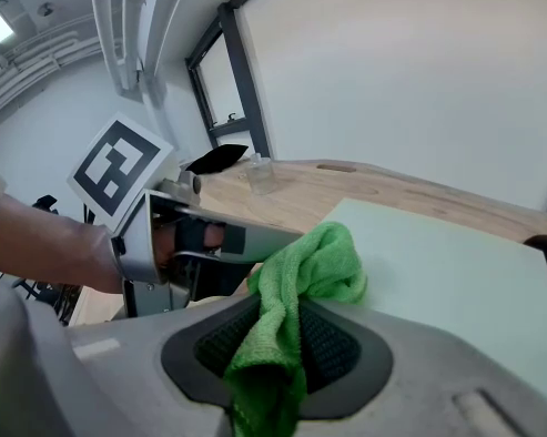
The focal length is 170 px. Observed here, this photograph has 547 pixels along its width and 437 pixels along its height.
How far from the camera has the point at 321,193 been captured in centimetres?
33.9

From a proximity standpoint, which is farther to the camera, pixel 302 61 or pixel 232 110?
pixel 232 110

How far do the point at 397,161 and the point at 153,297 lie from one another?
34.12 inches

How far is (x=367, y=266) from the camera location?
0.388 feet

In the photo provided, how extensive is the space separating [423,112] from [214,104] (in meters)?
1.732

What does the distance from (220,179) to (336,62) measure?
0.719 metres

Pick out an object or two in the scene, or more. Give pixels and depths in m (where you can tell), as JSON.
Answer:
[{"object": "board", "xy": [451, 275]}, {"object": "cloth", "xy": [301, 275], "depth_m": 0.101}]

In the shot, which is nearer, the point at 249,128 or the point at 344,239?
the point at 344,239

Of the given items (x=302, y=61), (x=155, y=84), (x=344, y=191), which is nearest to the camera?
(x=344, y=191)

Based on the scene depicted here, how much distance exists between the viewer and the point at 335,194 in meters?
0.322

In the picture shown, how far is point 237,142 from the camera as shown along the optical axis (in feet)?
4.708

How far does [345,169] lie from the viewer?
0.412 meters

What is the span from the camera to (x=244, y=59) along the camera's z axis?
0.843m

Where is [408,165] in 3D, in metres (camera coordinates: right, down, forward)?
(0.580, -0.226, 0.579)

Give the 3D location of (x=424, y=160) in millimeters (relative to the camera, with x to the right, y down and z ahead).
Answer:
(610, -235, 513)

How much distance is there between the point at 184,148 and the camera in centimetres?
175.4

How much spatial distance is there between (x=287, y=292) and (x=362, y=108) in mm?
820

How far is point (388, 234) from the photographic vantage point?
136 millimetres
